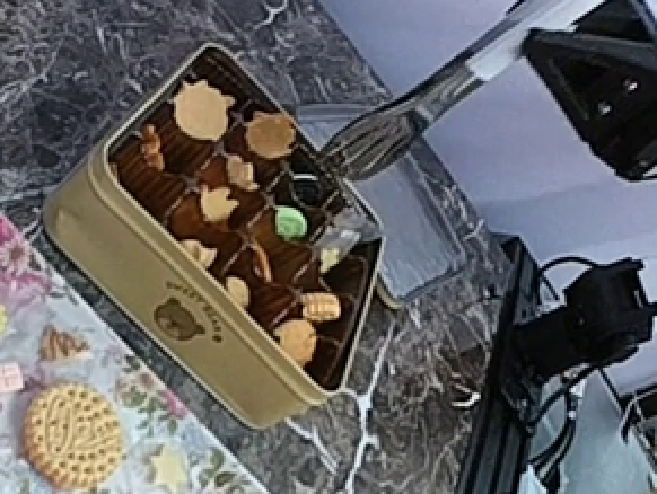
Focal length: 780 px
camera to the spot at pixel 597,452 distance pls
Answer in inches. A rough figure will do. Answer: Around 33 in
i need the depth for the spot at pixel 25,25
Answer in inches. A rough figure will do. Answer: Around 18 in
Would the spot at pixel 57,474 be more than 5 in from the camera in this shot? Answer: Yep
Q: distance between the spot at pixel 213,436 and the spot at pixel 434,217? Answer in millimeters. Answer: Around 446 mm
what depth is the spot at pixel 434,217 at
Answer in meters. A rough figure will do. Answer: Around 0.78 m
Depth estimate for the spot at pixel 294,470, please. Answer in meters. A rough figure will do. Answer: Around 0.44 m
